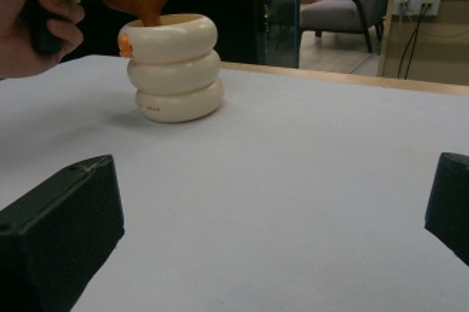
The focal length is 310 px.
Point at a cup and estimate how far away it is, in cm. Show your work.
Pixel: (174, 67)
Edges: (128, 78), (219, 59)
Size in the image = √((219 - 128)² + (78 - 59)²) = 93 px
Physical size ≈ 9.9 cm
Depth = focal length × physical size / size in the image = 310 × 9.9 / 93 = 33.0 cm
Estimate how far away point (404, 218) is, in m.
0.200
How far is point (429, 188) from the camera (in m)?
0.223
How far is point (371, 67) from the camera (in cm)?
281.3
